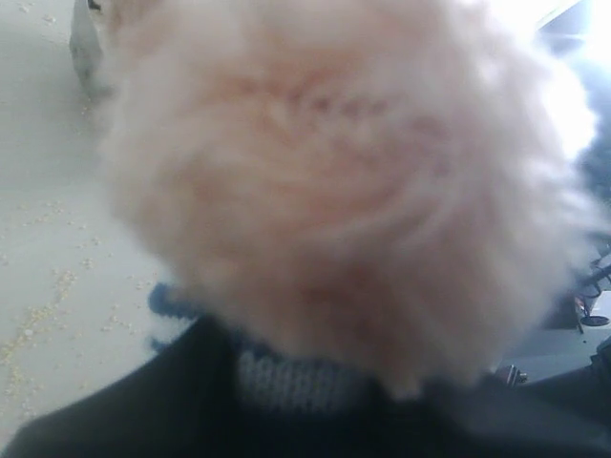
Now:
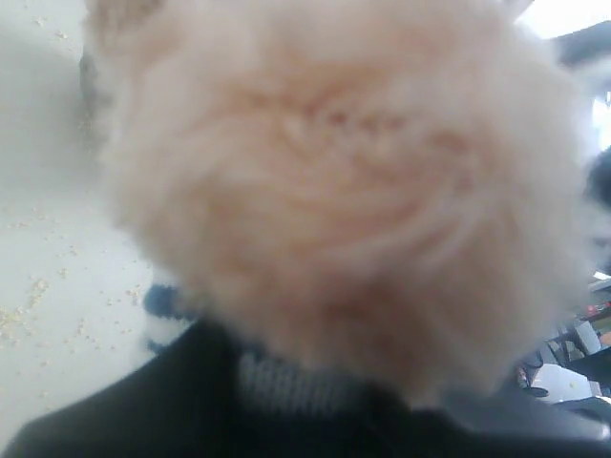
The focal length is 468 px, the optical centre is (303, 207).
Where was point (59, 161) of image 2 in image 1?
[67, 151]
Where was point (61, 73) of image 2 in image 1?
[56, 60]
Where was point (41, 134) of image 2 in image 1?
[44, 125]
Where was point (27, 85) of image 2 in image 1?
[22, 77]
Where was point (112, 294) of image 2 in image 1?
[140, 278]
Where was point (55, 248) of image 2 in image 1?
[75, 240]
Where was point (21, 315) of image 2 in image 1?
[50, 311]
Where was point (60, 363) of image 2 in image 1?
[96, 352]
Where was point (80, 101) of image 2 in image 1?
[80, 86]
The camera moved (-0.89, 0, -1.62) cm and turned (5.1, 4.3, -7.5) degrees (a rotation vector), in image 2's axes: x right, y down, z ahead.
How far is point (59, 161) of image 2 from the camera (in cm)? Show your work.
Match in image 1: (67, 151)
Lens distortion: small
Corrected for the turn = (67, 151) rotated by (-5.1, -4.3, 7.5) degrees = (31, 158)
Disparity in x = 31 - 59 = -28 px
Pixels from centre = 31 - 303 = -272 px
Depth = (focal length * move right - pixels from centre * move ahead) / disparity = (468 * (-0.89) - (-272) * (-1.62)) / (-28) = (-416.52 - 440.64) / (-28) = -857.16 / (-28) = 30.6 cm
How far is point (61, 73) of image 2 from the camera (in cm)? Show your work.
Match in image 1: (56, 60)
Lens distortion: small
Corrected for the turn = (56, 60) rotated by (-5.1, -4.3, 7.5) degrees = (36, 66)
Disparity in x = 36 - 61 = -25 px
Pixels from centre = 36 - 303 = -267 px
Depth = (focal length * move right - pixels from centre * move ahead) / disparity = (468 * (-0.89) - (-267) * (-1.62)) / (-25) = (-416.52 - 432.54) / (-25) = -849.06 / (-25) = 34.0 cm
